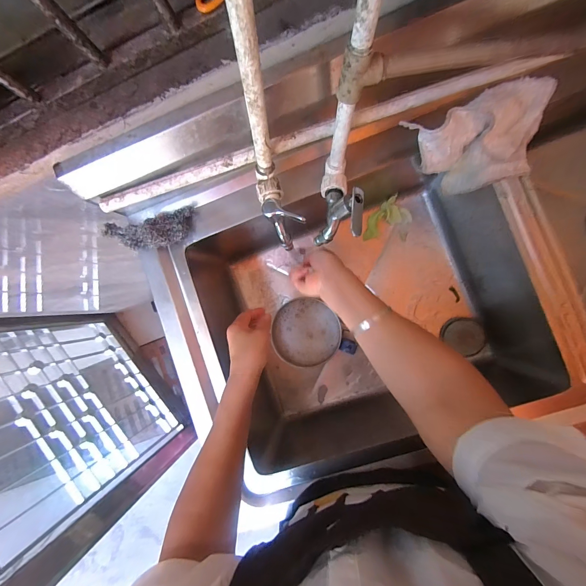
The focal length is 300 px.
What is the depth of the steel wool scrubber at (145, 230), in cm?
48.9
